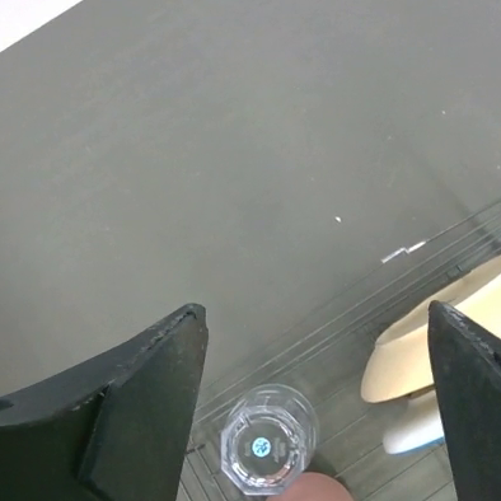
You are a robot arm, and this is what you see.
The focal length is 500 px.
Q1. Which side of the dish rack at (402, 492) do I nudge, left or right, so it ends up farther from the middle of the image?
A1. left

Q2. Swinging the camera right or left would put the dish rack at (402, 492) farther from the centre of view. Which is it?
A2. left

